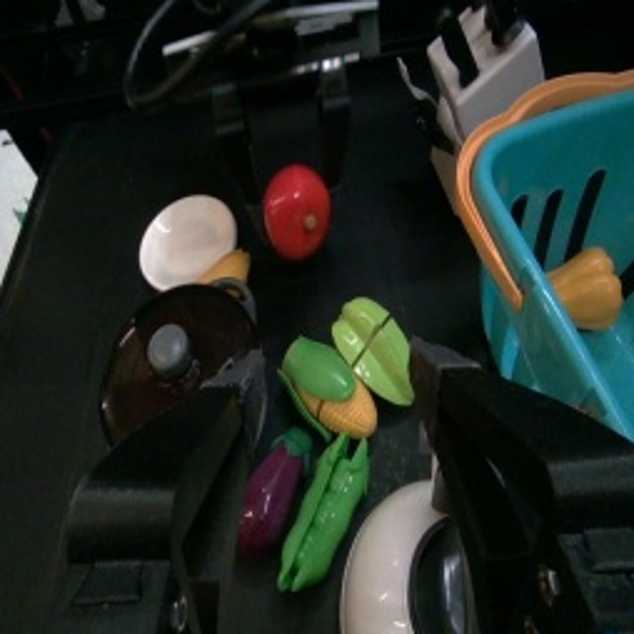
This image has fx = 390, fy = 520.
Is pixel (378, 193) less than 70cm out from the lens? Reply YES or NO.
YES
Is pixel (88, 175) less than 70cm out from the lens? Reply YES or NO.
YES
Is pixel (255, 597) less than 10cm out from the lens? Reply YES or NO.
NO
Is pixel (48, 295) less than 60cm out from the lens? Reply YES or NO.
YES
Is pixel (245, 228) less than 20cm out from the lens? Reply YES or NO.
NO
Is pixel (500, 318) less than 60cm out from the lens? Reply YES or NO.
YES
